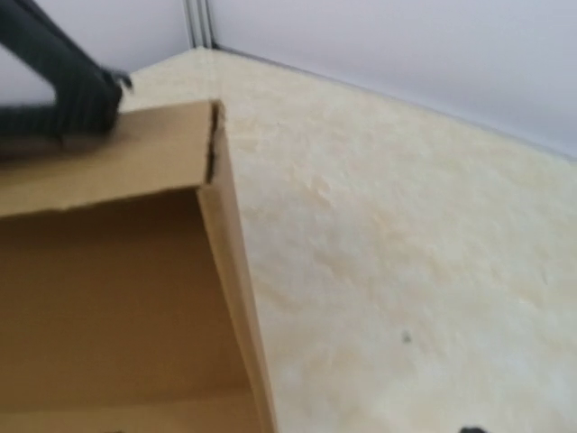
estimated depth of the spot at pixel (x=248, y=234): 15 in.
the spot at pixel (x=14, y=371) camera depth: 9 in.
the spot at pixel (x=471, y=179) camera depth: 16 in.
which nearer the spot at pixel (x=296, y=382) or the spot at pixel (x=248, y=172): The spot at pixel (x=296, y=382).
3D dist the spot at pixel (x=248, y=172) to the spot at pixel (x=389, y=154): 6 in.
